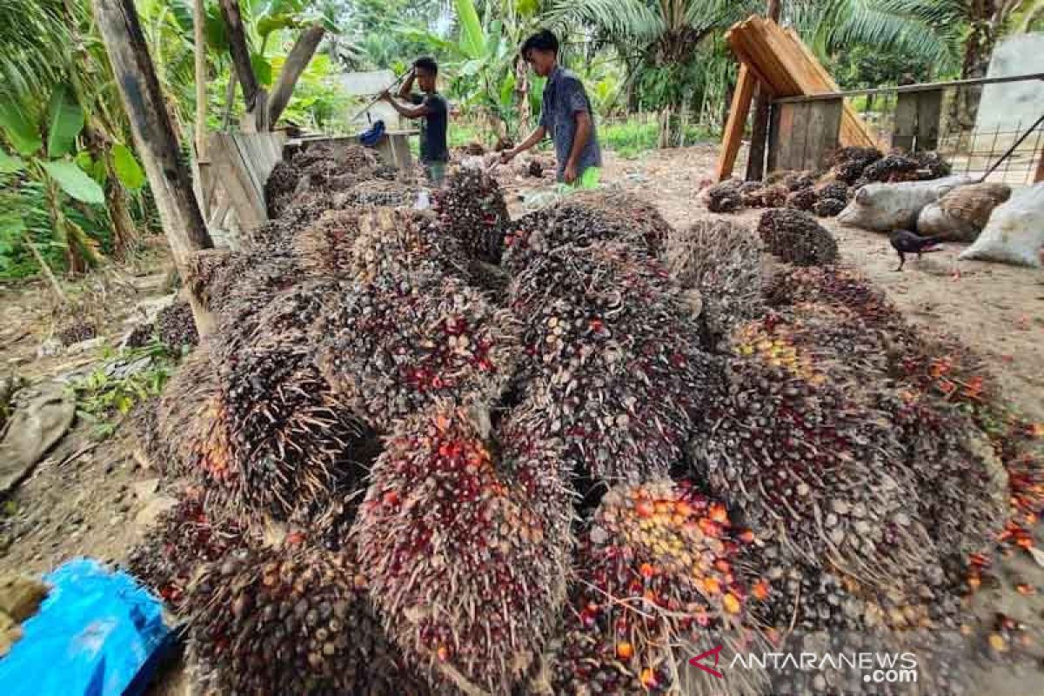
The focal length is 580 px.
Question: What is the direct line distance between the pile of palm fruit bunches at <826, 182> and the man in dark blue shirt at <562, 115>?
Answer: 9 ft.

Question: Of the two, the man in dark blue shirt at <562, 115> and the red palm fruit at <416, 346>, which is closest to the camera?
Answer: The red palm fruit.

